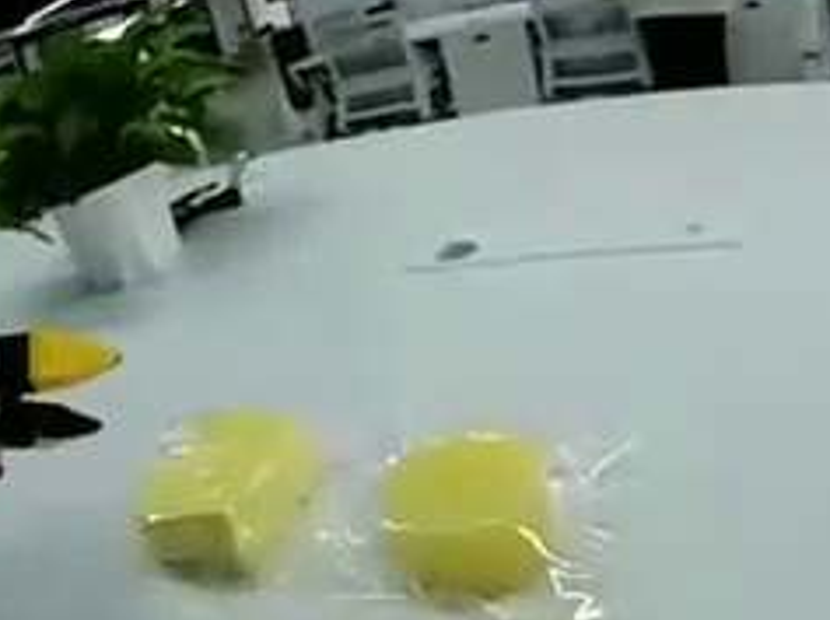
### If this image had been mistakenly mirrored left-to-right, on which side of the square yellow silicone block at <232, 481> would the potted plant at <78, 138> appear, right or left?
right

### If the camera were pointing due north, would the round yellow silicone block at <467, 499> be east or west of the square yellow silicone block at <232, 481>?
east

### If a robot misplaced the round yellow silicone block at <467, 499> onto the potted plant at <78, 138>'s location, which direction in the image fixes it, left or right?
right

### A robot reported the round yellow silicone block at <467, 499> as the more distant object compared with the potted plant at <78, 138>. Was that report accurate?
no

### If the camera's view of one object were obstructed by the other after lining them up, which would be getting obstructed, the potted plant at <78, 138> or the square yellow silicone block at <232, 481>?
the potted plant

